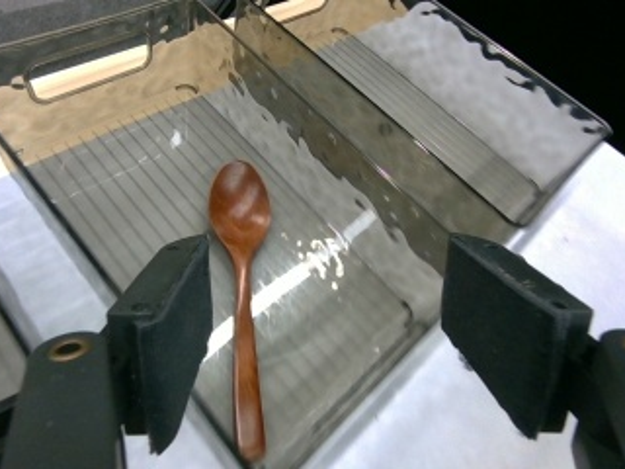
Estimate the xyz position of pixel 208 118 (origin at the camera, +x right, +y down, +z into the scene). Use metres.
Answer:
(-0.082, -0.091, 0.330)

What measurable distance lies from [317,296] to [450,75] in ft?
0.81

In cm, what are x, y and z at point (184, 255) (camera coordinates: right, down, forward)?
(-2.7, 0.4, 8.9)

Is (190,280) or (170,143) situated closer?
(190,280)

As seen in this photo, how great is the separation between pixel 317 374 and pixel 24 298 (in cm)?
17.2

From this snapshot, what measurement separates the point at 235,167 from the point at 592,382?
0.812 ft

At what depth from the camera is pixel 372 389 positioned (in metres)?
0.24

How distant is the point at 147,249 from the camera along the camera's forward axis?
0.26 metres

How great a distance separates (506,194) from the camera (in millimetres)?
369

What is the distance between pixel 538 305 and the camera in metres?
0.07

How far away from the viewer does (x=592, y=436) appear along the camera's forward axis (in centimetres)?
6.4

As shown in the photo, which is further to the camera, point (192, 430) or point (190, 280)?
point (192, 430)

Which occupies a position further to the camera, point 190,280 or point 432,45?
point 432,45

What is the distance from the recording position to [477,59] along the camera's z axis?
0.36 metres

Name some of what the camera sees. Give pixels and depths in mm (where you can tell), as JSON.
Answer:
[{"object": "clear bins", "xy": [340, 155]}, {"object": "wooden spoon", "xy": [241, 284], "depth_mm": 256}]

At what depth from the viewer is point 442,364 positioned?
0.28 m

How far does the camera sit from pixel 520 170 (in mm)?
385

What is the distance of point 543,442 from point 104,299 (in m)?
0.28
